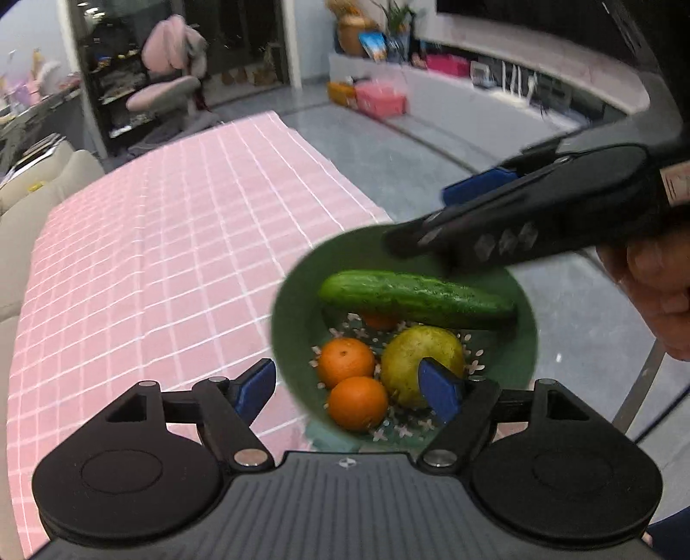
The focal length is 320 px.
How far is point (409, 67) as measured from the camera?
1.593 meters

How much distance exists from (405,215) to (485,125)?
2.463 ft

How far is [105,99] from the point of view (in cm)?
153.5

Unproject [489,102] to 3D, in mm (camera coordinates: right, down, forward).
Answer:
(661, -865, 1210)

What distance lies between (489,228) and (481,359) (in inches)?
7.69

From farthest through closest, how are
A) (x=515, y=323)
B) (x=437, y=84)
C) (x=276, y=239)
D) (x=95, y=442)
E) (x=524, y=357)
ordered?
(x=437, y=84), (x=276, y=239), (x=515, y=323), (x=524, y=357), (x=95, y=442)

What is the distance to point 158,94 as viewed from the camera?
136.0 cm

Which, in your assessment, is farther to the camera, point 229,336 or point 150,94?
point 150,94

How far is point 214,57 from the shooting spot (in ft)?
8.937

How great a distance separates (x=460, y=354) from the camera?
0.727 feet

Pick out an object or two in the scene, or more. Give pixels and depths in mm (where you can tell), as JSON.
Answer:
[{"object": "pink checked tablecloth", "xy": [151, 259], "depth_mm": 381}, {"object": "yellow-green pear", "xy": [418, 355]}, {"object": "green bowl", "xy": [293, 297], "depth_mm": 244}, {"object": "cucumber", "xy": [414, 297], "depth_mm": 231}]

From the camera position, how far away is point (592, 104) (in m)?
0.943

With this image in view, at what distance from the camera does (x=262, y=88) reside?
253.3cm

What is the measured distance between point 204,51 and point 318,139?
1.028 metres

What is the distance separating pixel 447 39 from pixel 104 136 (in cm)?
248.7

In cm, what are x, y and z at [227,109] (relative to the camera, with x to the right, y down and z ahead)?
(-97.2, -144.1, 218.0)

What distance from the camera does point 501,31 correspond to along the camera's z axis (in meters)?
1.097
